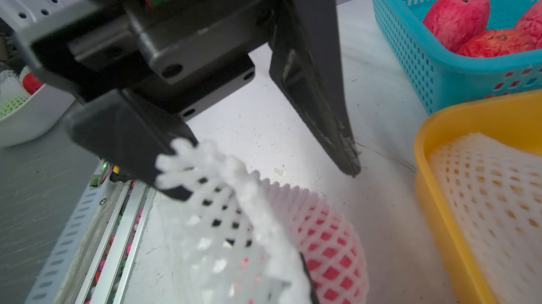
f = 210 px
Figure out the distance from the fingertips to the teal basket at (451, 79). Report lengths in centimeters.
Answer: The fingertips are 19 cm from the teal basket at (451, 79).
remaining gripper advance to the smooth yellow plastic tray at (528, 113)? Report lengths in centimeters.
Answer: 10 cm.
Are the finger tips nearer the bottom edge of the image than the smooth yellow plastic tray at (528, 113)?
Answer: Yes.
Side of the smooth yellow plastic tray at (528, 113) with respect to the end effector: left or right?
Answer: For the smooth yellow plastic tray at (528, 113), it's right.
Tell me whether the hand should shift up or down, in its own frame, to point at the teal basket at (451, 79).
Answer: In the gripper's frame, pointing straight at the teal basket at (451, 79) requires the gripper to move up.
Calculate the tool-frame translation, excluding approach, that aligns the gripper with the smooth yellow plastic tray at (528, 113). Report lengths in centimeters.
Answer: Aligning the claw with the smooth yellow plastic tray at (528, 113) in the tool frame takes 20 cm to the right and 3 cm up.
